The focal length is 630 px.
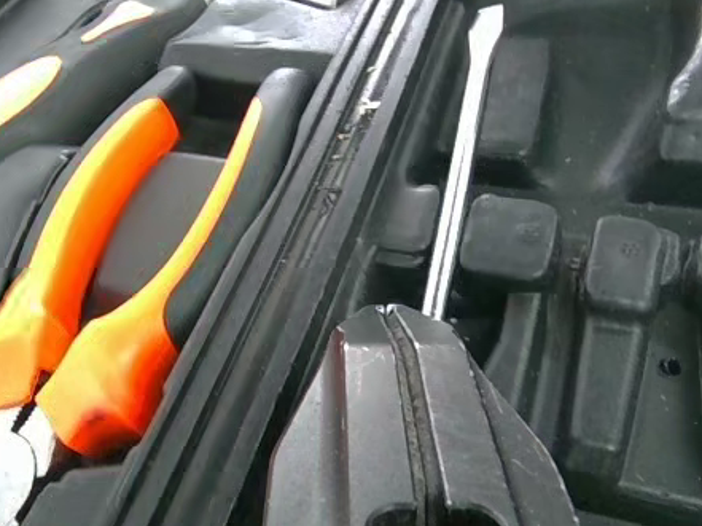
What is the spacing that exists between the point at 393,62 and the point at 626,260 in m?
0.072

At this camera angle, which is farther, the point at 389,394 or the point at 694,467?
the point at 694,467

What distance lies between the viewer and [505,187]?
14.3 centimetres

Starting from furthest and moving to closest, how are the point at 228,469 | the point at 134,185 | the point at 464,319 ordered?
the point at 134,185 → the point at 464,319 → the point at 228,469

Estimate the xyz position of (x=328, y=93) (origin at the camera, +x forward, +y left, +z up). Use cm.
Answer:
(14.3, 0.5, 3.8)

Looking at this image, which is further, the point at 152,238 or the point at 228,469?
the point at 152,238

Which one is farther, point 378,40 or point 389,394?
point 378,40

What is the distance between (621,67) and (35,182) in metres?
0.141

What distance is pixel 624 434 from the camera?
0.096 meters

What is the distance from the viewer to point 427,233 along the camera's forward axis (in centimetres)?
12.1

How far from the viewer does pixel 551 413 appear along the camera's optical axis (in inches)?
4.02

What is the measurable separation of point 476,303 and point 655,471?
0.132ft

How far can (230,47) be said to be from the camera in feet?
0.549

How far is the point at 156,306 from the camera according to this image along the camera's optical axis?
0.374 ft

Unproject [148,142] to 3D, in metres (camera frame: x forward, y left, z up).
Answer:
(0.151, 0.049, 0.029)

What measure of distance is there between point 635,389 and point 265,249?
68 mm

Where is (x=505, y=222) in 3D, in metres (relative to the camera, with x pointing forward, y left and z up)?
(0.117, -0.028, 0.007)

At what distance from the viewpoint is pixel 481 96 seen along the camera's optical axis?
14.5 cm

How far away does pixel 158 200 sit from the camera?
142mm

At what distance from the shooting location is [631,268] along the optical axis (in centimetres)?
10.8

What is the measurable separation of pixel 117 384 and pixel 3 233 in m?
0.055

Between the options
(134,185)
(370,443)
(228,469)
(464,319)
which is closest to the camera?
(370,443)
